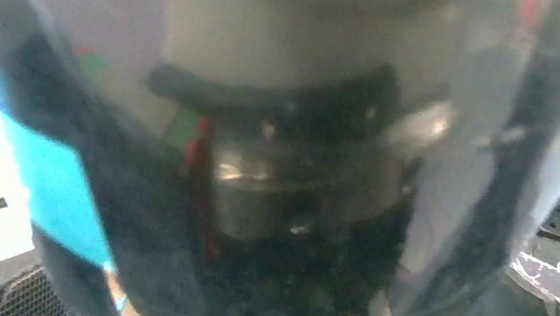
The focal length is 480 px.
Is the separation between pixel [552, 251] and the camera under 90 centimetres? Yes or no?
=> Yes
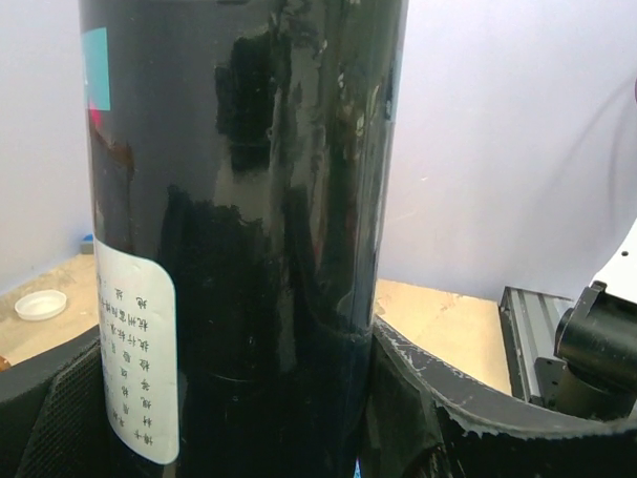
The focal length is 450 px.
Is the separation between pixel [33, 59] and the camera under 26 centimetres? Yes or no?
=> No
